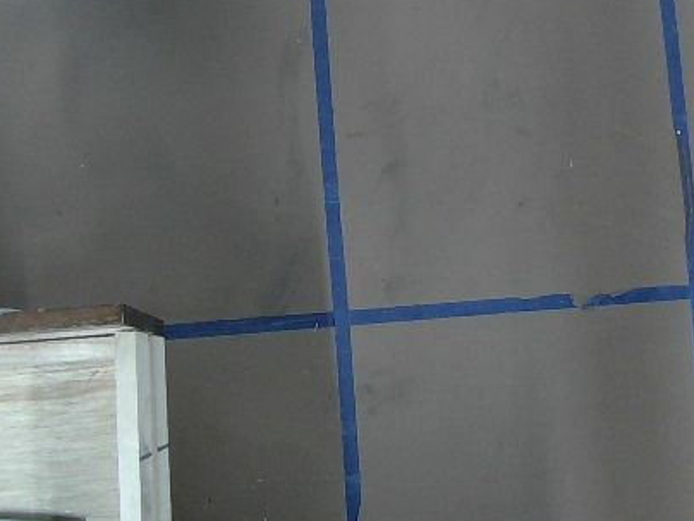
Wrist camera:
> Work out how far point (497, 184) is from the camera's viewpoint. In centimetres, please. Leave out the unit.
53.0
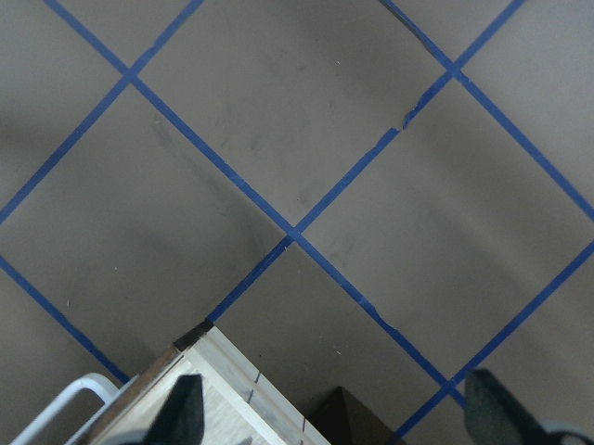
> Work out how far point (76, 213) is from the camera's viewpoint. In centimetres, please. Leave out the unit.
46.2
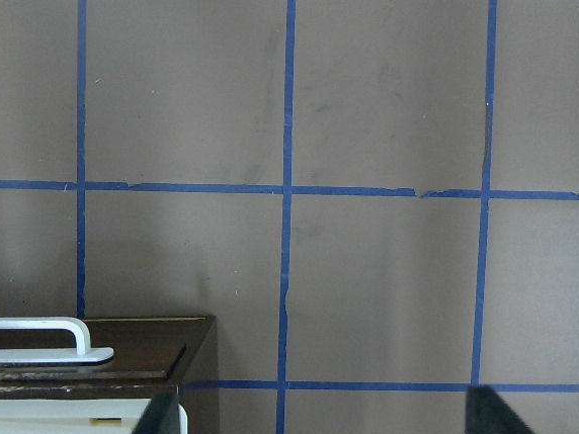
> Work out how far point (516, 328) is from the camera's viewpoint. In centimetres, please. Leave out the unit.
57.9
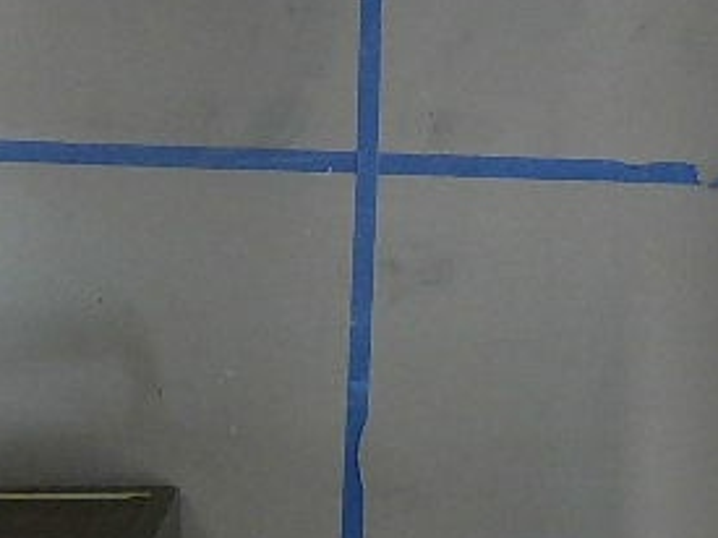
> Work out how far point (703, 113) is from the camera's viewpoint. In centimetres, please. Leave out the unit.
56.0
